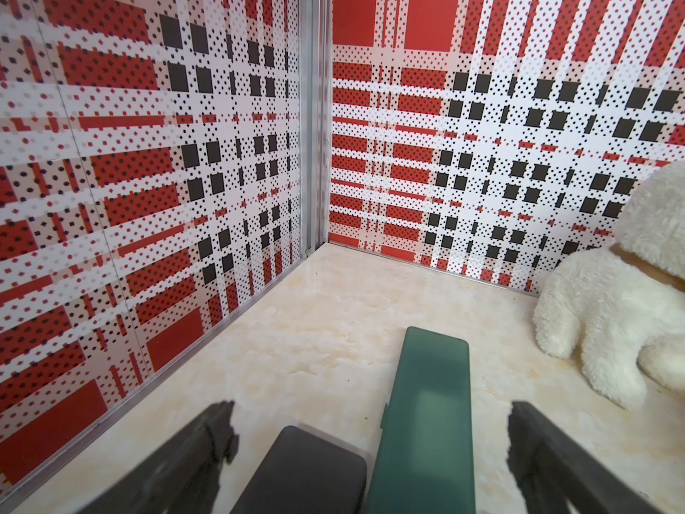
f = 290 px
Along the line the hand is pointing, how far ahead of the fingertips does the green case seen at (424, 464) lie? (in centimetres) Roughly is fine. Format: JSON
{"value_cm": 6}
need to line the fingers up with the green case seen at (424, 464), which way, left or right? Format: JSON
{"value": "right"}
